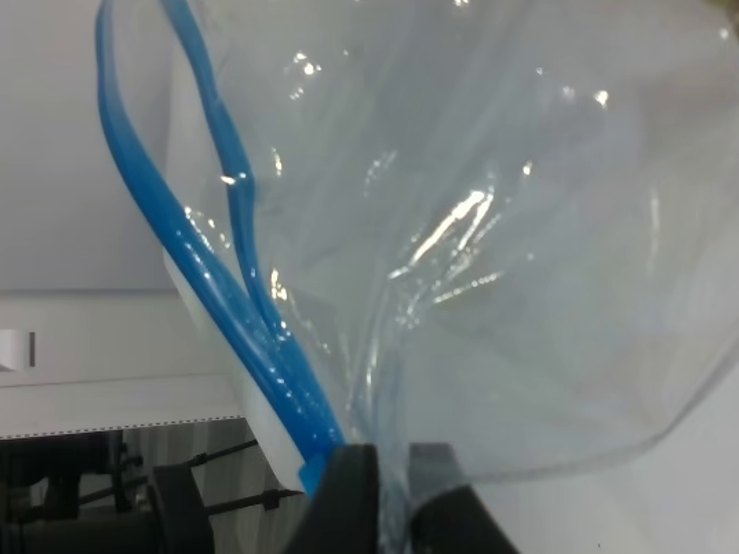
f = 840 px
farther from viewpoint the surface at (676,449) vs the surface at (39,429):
the surface at (39,429)
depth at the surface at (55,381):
1.095 metres
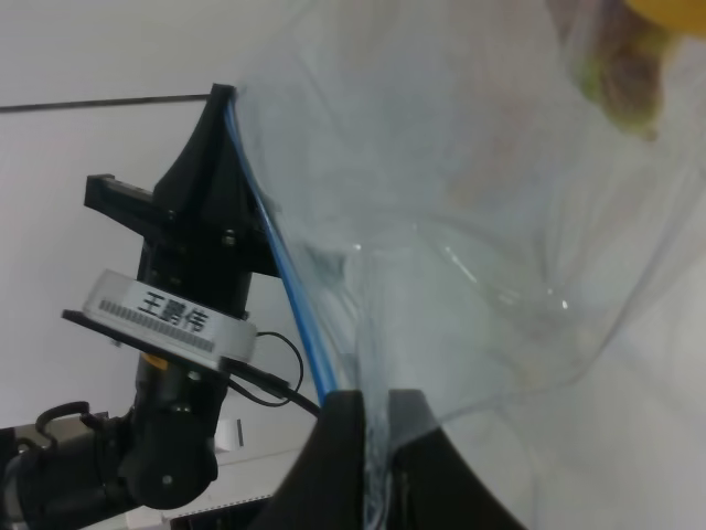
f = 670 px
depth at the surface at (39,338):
0.568 metres
